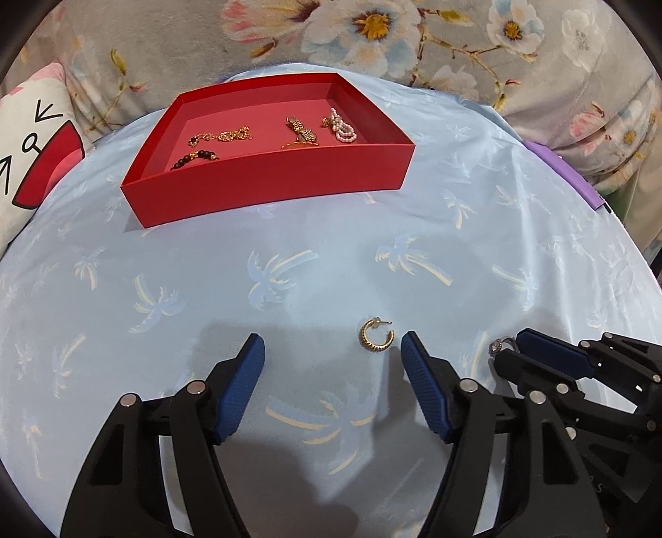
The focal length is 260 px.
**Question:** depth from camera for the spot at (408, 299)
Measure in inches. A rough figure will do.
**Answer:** Close to 6 inches.

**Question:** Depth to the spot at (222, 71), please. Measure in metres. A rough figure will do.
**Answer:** About 0.34 metres from the camera.

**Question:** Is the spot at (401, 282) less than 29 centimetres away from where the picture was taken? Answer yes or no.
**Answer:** yes

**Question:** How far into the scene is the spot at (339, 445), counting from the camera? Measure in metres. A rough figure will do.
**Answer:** Approximately 0.09 metres.

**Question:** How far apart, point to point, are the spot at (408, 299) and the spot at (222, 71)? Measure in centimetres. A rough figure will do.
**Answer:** Somewhere around 50 centimetres.

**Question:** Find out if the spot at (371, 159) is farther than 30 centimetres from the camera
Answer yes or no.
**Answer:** no

